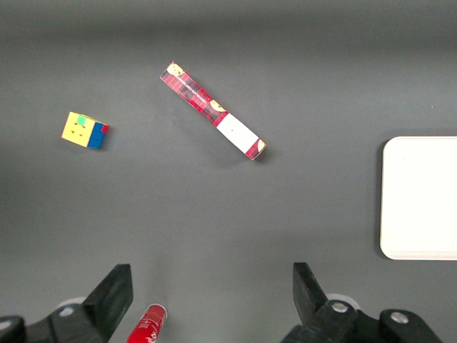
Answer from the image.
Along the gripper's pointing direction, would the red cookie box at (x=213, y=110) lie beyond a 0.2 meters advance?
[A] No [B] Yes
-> B
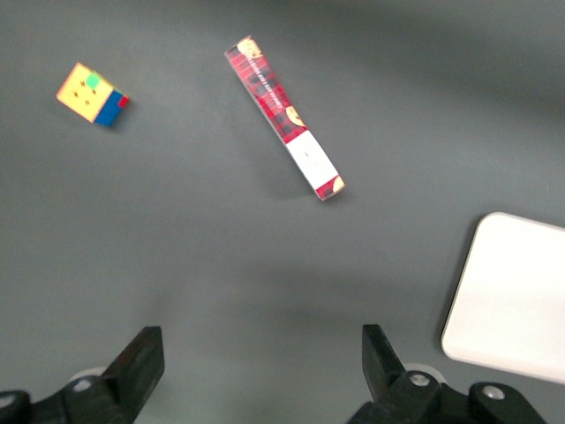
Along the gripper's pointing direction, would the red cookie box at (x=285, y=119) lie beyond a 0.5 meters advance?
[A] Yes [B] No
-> B
